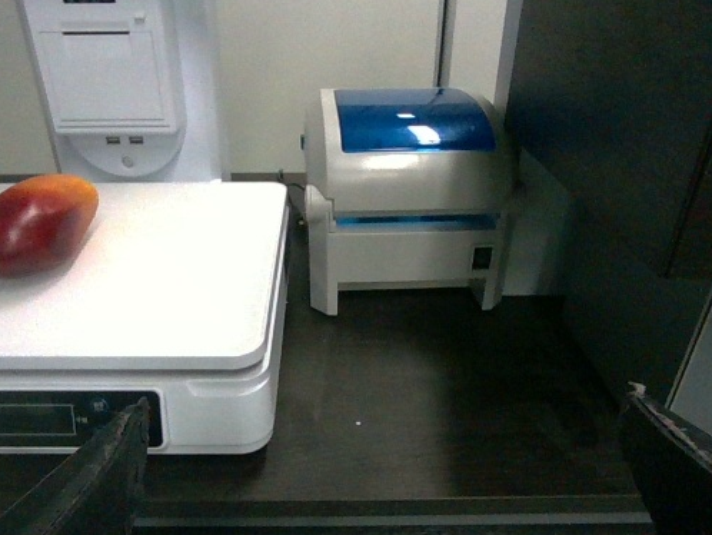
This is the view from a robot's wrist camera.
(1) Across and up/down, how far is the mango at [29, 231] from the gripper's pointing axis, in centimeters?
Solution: Left: 20.2cm; down: 8.2cm.
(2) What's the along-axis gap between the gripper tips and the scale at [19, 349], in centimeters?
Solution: 18.6cm.
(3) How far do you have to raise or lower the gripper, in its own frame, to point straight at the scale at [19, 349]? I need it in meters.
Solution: Down: 0.123m.
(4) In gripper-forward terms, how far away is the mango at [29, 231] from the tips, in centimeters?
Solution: 26.0cm.
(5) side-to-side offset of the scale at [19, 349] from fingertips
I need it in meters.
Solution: Left: 0.185m.
